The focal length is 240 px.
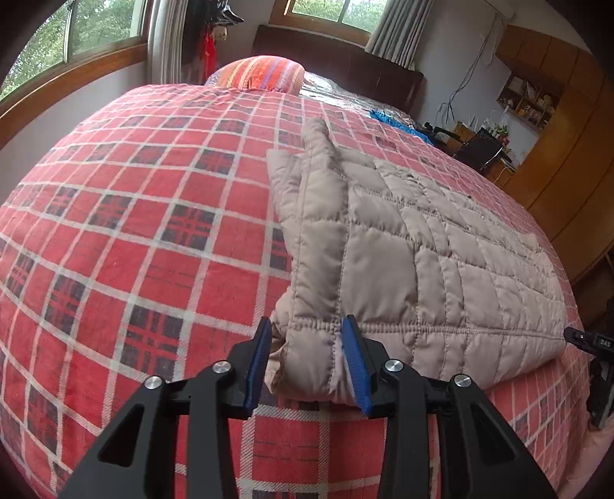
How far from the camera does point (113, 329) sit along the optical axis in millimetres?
119

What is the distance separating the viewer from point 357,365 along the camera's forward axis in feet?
0.281

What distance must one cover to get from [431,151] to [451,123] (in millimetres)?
2727

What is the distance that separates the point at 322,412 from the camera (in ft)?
0.429

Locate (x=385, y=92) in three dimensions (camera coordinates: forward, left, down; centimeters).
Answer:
(197.8, -85.2, -182.3)

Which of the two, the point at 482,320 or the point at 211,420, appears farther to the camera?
the point at 482,320

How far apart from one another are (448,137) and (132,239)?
115.32 inches

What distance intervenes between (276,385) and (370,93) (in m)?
2.752

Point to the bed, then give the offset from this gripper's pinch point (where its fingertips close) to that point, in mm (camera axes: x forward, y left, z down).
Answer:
(134,230), offset (37, 152, -61)

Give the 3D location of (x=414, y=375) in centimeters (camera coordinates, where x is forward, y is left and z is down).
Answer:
(6.9, -3.8, 4.0)

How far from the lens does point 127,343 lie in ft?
0.389

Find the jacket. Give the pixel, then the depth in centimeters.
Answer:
(414,245), 16.1 centimeters

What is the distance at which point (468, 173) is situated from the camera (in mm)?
512

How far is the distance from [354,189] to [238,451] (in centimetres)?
20.1

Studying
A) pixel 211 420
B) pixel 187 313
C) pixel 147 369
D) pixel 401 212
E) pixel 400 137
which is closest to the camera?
pixel 211 420

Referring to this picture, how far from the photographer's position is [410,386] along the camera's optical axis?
6.5 centimetres

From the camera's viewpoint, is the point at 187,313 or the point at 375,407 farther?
the point at 187,313

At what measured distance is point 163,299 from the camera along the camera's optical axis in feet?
0.475

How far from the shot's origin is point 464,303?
15.2 cm
